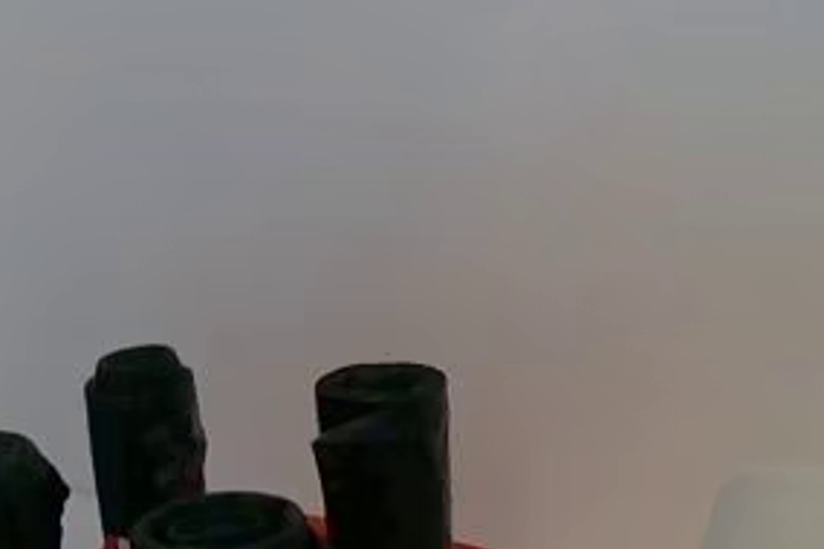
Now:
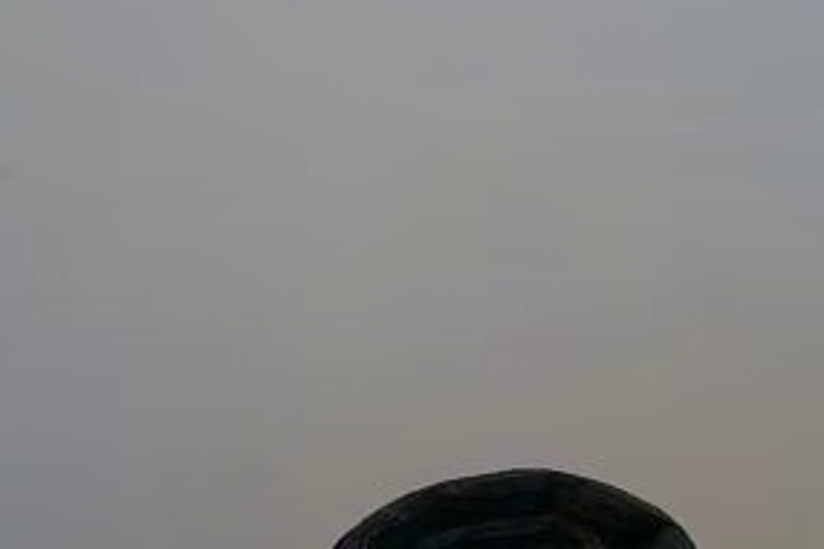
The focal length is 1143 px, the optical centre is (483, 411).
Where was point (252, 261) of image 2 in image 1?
out of view
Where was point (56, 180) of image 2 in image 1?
out of view
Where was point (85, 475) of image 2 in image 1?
[281, 153]
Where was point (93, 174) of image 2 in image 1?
out of view
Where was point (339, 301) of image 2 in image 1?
out of view
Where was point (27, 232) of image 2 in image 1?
out of view
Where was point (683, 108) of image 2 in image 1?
out of view
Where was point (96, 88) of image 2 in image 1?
out of view
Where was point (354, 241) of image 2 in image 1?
out of view
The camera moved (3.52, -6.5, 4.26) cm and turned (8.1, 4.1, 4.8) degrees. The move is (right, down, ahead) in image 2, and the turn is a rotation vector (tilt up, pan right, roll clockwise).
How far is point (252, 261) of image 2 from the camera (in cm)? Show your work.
Match in image 1: out of view, so can't triangulate
Depth ~ 46.8 cm
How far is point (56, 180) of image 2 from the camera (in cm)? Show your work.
Match in image 1: out of view, so can't triangulate
Depth ~ 48.0 cm
